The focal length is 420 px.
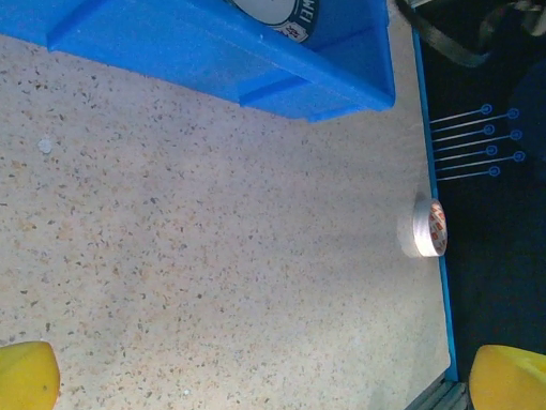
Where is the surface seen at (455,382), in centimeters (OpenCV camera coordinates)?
(31.8, 31.0, 72.8)

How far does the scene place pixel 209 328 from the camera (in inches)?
11.41

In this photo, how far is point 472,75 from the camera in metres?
0.754

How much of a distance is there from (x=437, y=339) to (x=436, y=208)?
208 mm

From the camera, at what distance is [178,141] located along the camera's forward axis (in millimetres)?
289

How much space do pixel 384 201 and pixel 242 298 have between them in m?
0.307

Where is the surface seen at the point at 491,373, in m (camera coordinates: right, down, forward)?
(0.045, 0.035, 0.086)

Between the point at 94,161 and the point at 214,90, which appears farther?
the point at 214,90

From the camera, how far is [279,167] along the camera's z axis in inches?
15.04

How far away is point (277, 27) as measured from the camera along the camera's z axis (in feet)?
1.126

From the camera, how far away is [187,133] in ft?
0.978

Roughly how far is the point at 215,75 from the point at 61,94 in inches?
3.83

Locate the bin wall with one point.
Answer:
(236, 54)

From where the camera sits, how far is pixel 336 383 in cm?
41.1

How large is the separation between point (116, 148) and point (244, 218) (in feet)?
0.397

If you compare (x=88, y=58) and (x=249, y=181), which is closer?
(x=88, y=58)

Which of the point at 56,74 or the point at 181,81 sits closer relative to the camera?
the point at 56,74

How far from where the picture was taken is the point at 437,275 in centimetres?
69.9
